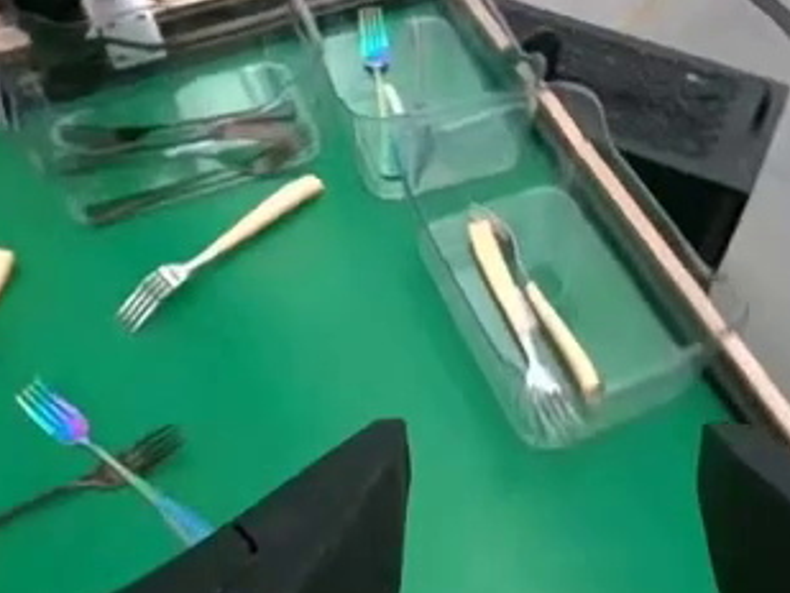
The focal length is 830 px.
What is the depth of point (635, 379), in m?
0.614
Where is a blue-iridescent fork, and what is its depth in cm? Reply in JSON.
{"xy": [49, 412], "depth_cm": 60.2}
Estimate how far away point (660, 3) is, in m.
2.263
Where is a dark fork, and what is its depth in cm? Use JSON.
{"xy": [152, 451], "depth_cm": 58.8}
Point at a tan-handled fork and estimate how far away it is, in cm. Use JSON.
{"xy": [295, 195], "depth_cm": 70.8}
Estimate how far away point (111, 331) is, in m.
0.646
